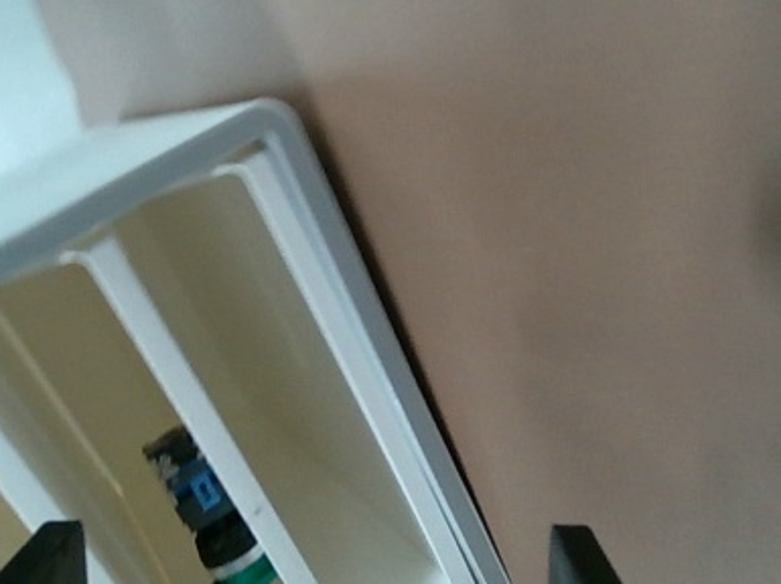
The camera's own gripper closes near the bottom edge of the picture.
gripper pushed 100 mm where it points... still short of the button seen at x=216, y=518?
yes
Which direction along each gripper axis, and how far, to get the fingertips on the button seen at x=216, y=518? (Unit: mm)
left 56 mm, then down 62 mm, then forward 174 mm
